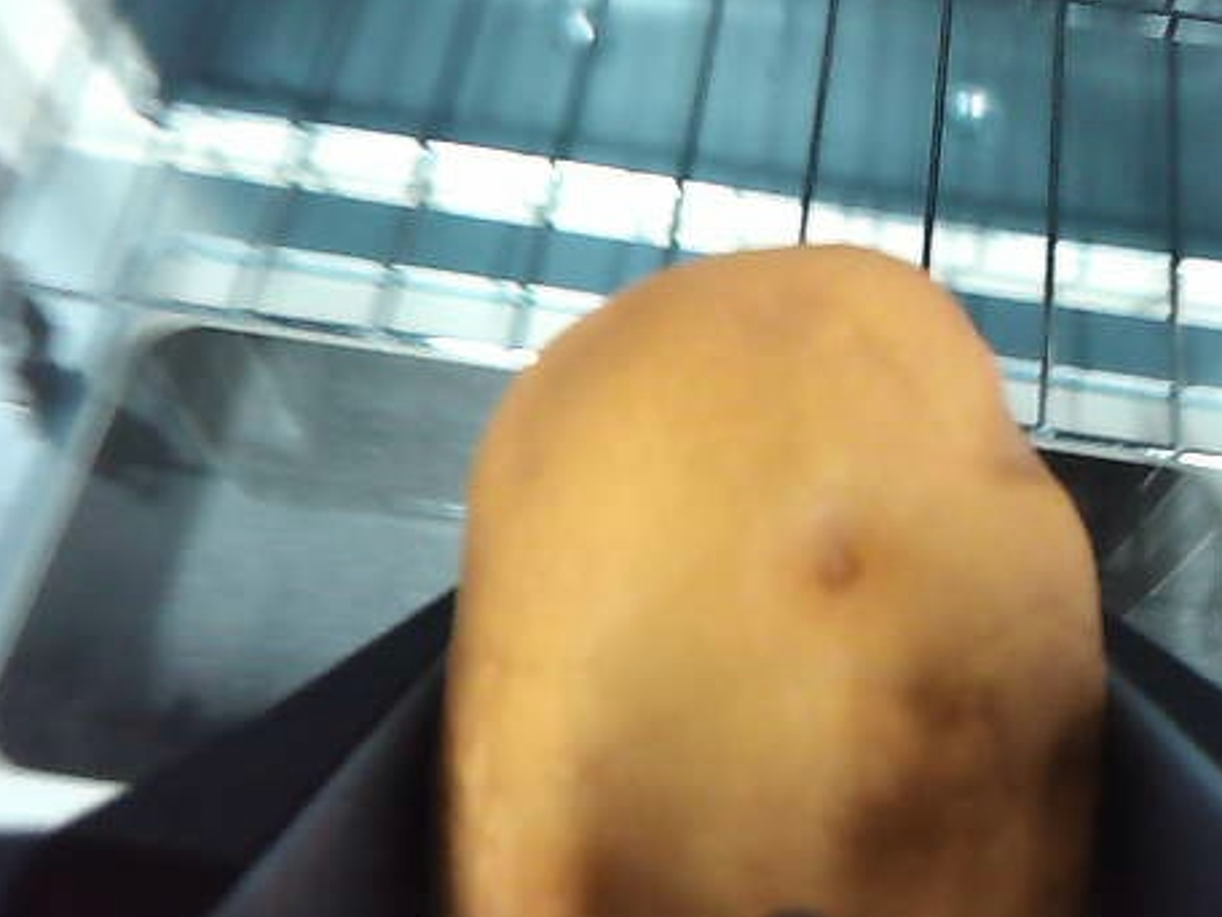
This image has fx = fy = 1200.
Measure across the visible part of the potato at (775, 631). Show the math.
Real size ≈ 5.1 cm
Endpoints: (775, 250), (775, 915)
Apparent size = 915 − 250 = 665 px
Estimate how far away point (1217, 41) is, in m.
0.311
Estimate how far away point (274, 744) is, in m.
0.091
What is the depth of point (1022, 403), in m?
0.258
